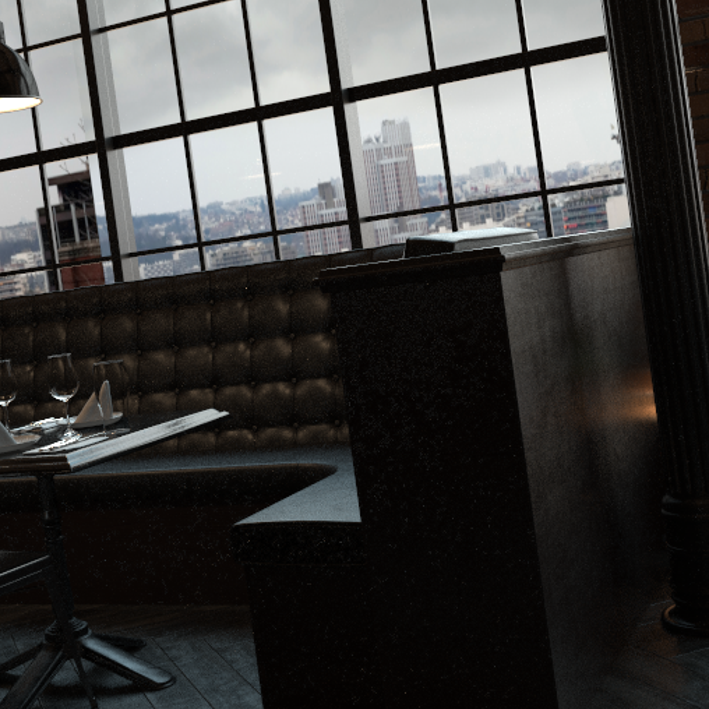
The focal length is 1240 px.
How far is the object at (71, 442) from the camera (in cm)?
348.5
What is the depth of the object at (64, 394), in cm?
374.0
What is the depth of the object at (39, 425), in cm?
410.6
